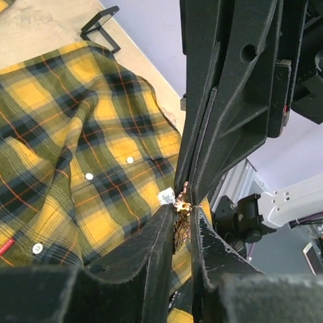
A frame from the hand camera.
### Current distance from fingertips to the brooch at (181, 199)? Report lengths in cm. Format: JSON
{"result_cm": 1.0}

